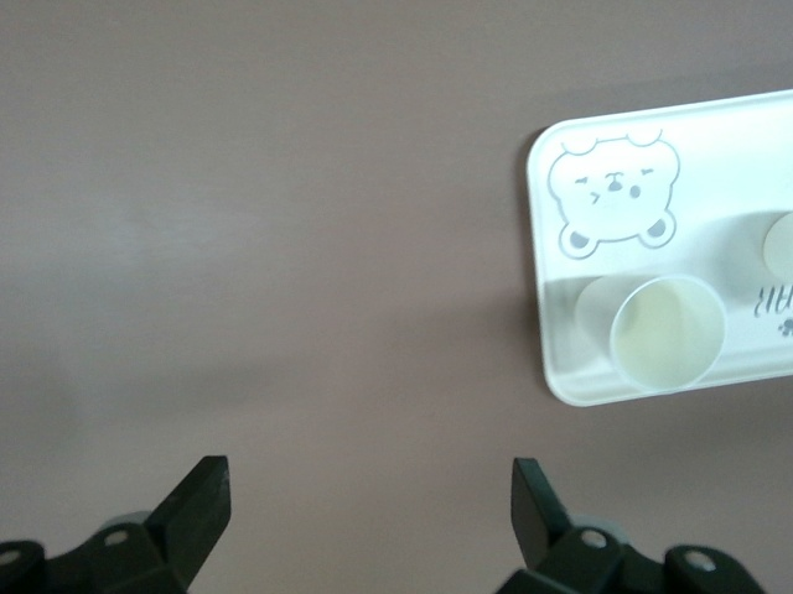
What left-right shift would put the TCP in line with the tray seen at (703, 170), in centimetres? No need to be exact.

right: 24

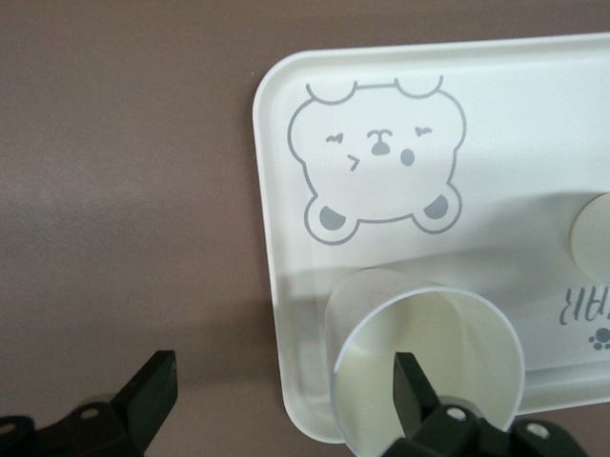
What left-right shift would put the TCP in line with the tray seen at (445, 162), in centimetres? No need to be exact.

right: 9

